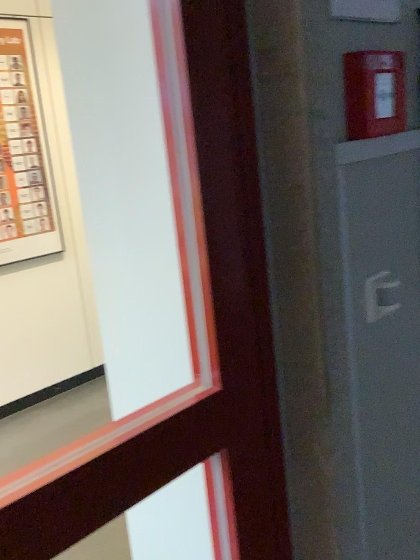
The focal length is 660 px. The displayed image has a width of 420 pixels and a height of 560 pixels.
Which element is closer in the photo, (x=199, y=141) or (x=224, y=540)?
(x=199, y=141)

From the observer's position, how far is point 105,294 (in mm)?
1523

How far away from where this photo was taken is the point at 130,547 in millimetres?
1767

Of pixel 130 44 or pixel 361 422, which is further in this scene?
pixel 130 44

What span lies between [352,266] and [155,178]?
1.54ft

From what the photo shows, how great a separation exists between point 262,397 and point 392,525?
0.54 meters

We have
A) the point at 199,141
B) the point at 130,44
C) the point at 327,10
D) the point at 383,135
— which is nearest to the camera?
the point at 199,141

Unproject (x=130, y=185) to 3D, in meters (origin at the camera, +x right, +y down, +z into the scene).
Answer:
(-0.17, -0.20, 1.42)

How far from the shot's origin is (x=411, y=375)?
4.32ft

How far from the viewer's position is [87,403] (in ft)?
12.7

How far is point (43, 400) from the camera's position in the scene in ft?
12.8

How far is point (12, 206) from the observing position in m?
3.68

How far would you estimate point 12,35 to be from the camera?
3.59 meters

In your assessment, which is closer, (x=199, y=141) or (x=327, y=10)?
(x=199, y=141)

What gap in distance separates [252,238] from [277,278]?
81mm

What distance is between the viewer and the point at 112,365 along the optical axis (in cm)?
157

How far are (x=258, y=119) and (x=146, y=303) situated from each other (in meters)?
0.63

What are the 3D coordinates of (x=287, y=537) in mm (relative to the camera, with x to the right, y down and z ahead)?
(128, 427, 1102)

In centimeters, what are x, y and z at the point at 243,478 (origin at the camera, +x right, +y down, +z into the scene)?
(5, 30, 102)

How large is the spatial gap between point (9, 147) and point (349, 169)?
115 inches

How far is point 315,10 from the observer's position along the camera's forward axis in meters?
0.94

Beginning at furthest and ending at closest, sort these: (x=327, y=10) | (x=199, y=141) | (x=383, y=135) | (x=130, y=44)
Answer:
(x=130, y=44) > (x=383, y=135) > (x=327, y=10) > (x=199, y=141)

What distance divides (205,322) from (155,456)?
8.0 inches
